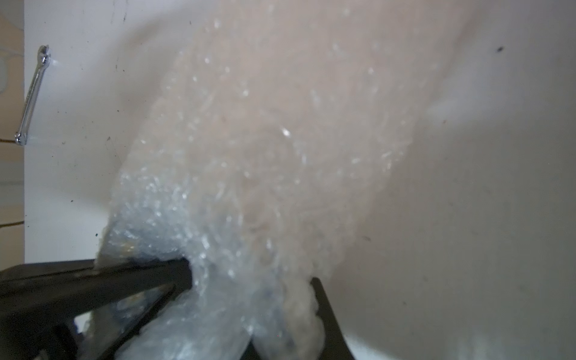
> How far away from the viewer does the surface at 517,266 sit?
7.2 cm
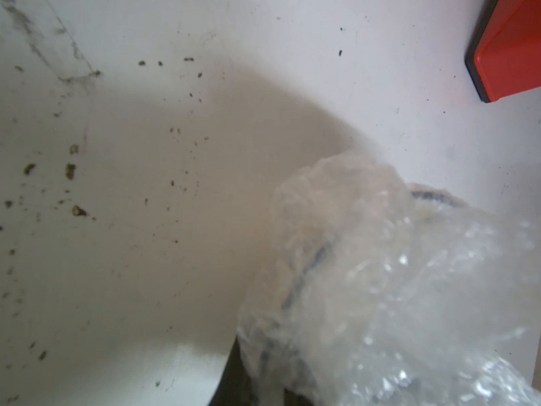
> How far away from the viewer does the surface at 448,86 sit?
19.7 cm
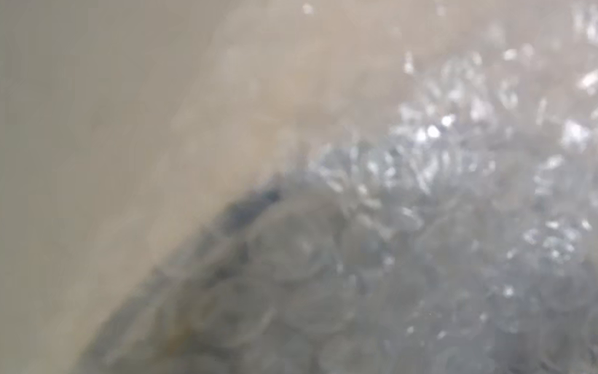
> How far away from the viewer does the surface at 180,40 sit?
11.3 cm
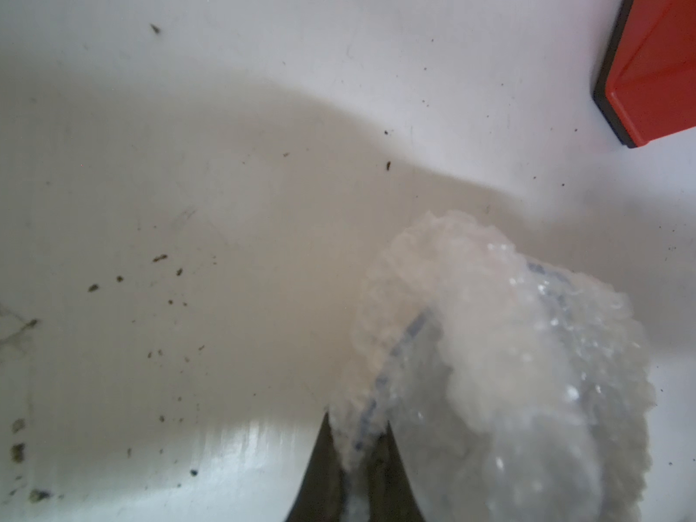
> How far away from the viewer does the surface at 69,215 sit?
8.1 cm
